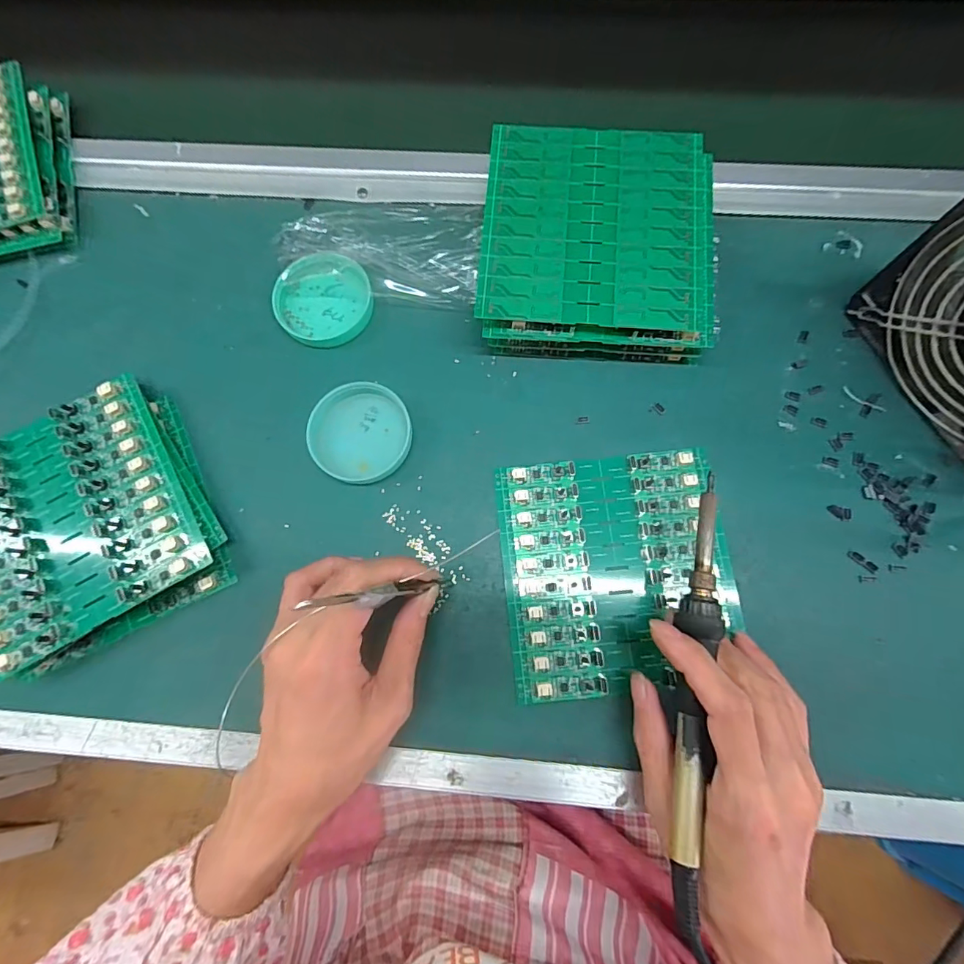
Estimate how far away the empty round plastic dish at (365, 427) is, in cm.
30.8
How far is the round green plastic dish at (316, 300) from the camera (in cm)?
33.1
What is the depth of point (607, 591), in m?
0.283
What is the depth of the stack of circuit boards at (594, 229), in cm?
31.7
